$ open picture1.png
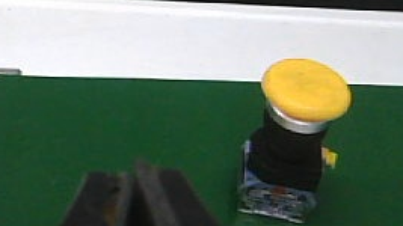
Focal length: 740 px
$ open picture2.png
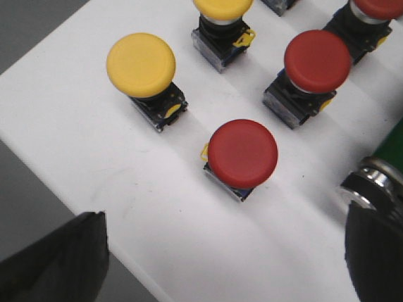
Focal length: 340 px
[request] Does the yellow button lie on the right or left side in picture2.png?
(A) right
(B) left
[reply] B
